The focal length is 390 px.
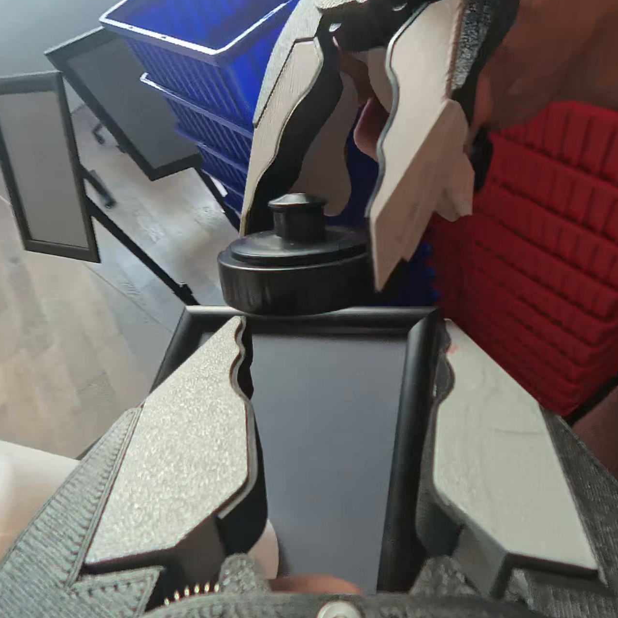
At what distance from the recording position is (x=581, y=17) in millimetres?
187

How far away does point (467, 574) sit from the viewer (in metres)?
0.061

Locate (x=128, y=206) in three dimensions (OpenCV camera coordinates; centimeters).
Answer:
(-114.6, -63.4, 274.2)

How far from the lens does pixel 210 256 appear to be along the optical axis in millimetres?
2155

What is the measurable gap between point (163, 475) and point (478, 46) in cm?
14.9

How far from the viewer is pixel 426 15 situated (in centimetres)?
14.4

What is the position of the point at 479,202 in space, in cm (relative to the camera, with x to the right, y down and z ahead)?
(34.4, -20.7, 77.6)

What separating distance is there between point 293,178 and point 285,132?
0.060 feet

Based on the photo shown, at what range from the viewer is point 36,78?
29.88 inches

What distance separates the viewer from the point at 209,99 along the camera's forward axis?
0.618 m

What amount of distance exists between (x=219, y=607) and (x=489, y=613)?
0.036 meters

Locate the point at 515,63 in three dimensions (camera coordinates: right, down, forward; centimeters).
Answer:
(9.9, -11.4, 19.0)

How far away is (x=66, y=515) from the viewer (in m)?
0.068

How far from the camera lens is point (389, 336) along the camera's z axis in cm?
31.1

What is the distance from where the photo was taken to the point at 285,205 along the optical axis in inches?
5.58

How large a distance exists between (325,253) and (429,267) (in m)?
0.913

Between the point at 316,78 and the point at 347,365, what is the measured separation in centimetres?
19.7
